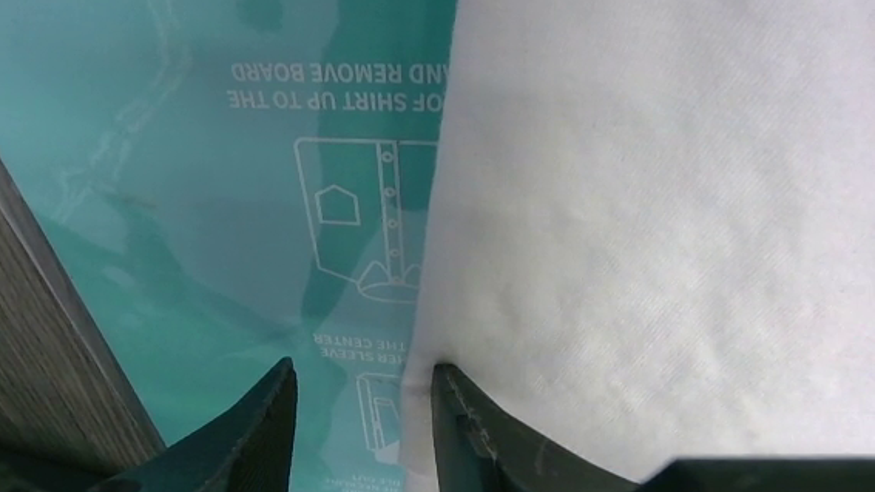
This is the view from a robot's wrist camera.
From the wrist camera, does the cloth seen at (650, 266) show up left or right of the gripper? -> right
